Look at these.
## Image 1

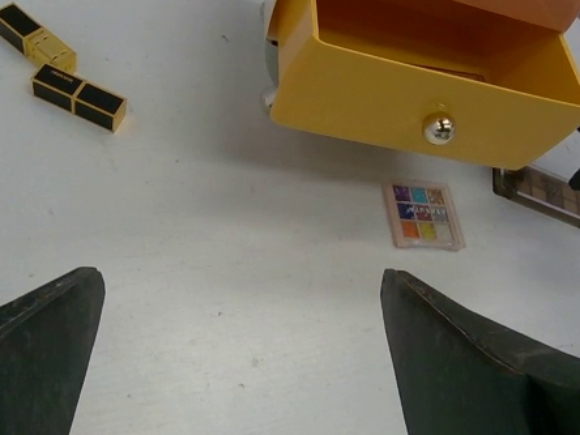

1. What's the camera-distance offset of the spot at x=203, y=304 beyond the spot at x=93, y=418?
6.3 cm
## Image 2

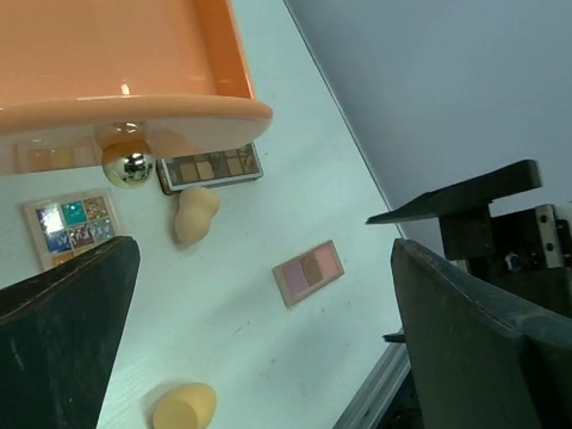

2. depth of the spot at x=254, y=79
58.3 cm
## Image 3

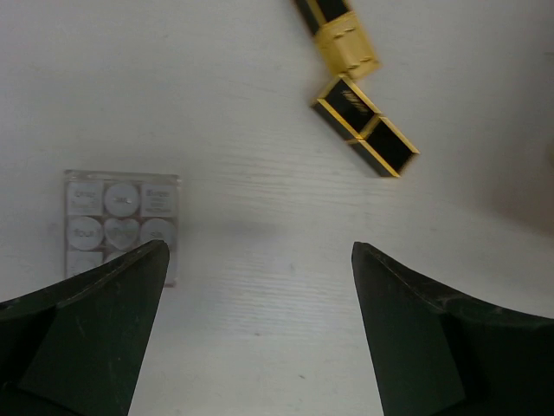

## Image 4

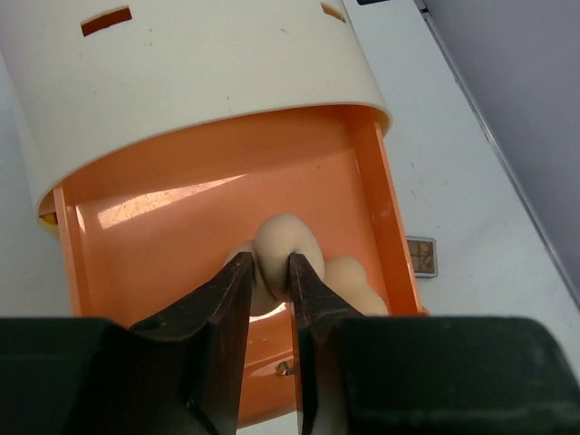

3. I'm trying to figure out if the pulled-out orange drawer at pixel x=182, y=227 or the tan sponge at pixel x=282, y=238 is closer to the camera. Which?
the tan sponge
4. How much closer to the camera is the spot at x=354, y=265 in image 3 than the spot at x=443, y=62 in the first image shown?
31.4 cm
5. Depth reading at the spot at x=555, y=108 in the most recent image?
52.7 cm
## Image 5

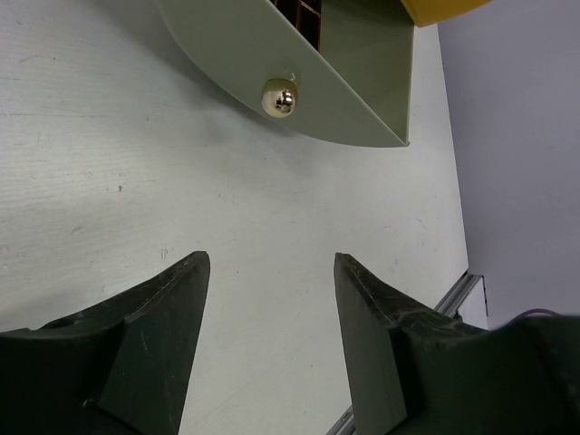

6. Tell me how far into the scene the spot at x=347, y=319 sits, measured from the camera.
11.7 cm
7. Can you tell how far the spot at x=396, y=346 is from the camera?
6.5 cm
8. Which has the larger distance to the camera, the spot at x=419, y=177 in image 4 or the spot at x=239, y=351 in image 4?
the spot at x=419, y=177 in image 4
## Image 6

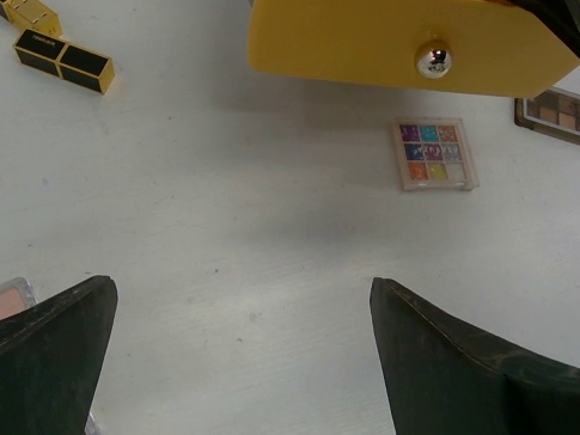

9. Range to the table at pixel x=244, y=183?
38.9 cm
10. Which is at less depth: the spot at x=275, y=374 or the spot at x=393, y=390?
the spot at x=393, y=390
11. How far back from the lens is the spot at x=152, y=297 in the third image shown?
13.4 cm
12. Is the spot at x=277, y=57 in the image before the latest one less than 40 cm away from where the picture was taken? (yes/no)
yes
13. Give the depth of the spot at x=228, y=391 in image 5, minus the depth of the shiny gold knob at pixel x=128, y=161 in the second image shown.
4.4 cm
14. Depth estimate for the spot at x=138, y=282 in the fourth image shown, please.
19.1 cm
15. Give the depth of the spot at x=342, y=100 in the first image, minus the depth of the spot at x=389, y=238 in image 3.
9.9 cm
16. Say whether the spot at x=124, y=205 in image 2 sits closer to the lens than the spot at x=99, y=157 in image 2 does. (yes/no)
no
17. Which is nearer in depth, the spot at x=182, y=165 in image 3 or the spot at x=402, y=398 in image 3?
the spot at x=402, y=398 in image 3
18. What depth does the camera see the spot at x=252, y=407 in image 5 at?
25.8 cm
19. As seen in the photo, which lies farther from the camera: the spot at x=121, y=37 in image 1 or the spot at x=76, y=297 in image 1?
the spot at x=121, y=37 in image 1
